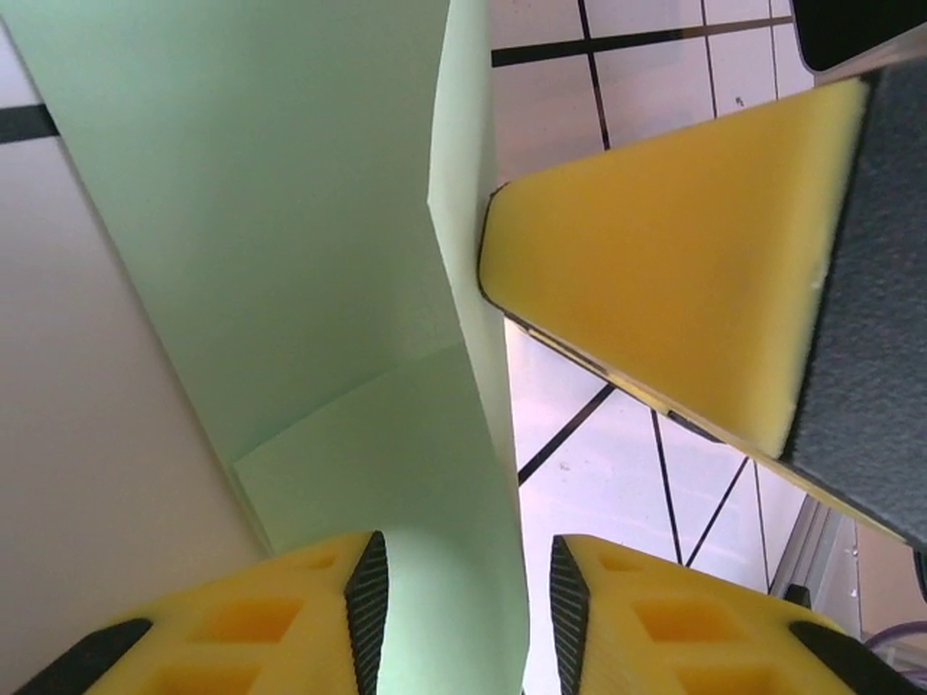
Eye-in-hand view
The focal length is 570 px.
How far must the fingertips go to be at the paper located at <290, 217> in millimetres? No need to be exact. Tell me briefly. About 64mm.
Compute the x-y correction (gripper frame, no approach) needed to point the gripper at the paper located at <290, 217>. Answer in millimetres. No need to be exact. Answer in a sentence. It's 31mm to the left and 49mm up.
